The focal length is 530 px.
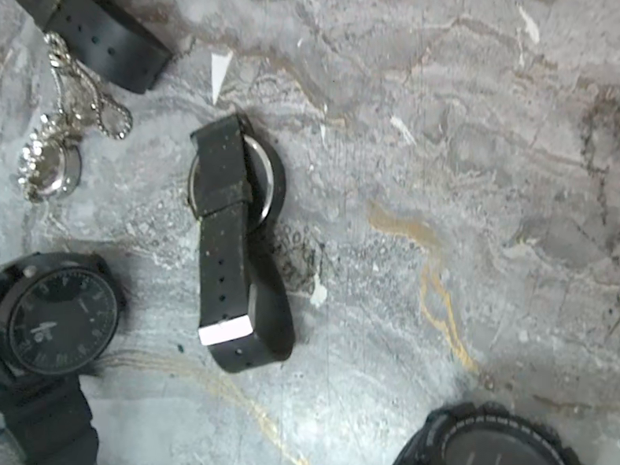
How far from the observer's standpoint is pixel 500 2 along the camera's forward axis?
0.580 feet

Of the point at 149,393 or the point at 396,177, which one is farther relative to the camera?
the point at 149,393

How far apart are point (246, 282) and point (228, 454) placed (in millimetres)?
77

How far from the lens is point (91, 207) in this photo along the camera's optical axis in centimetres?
27.5

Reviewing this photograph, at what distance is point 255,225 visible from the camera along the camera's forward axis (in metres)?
0.217

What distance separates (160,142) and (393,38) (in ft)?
0.375

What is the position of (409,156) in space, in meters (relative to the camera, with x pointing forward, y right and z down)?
(0.194, 0.038, -0.027)

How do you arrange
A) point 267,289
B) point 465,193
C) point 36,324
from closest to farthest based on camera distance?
point 465,193, point 267,289, point 36,324

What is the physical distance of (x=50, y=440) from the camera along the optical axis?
0.795ft

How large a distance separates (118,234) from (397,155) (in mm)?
137

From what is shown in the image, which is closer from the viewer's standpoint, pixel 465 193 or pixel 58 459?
pixel 465 193

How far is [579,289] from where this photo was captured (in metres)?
0.161

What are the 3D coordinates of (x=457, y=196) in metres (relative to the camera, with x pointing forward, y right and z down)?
(0.184, 0.054, -0.012)

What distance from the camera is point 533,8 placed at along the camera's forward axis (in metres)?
0.171

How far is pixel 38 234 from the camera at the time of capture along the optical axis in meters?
0.292

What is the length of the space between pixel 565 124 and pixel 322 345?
4.71 inches

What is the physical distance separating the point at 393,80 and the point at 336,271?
0.235 ft

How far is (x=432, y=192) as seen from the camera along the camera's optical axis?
0.622 feet

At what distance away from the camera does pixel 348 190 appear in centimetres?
20.7

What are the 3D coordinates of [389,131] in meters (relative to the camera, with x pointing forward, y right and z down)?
(0.199, 0.031, -0.036)

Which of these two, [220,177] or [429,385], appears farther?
[220,177]

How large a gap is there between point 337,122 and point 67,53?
122 millimetres

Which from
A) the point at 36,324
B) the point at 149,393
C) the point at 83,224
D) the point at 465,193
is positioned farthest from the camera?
the point at 83,224
